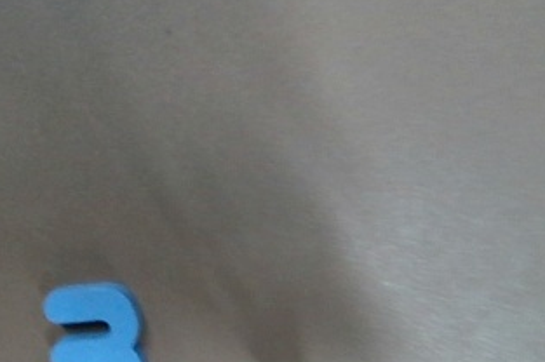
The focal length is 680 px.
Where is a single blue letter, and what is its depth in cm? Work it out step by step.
Location: (100, 354)
Endpoints: (49, 361), (141, 350)
Apparent size = √((141 − 49)² + (361 − 350)²) = 93 px
Physical size ≈ 2.4 cm
Distance from the camera = focal length × physical size / apparent size = 680 × 2.4 / 93 = 17.5 cm
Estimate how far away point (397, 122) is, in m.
0.172
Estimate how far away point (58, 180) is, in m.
0.180
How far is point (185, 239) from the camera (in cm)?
17.8
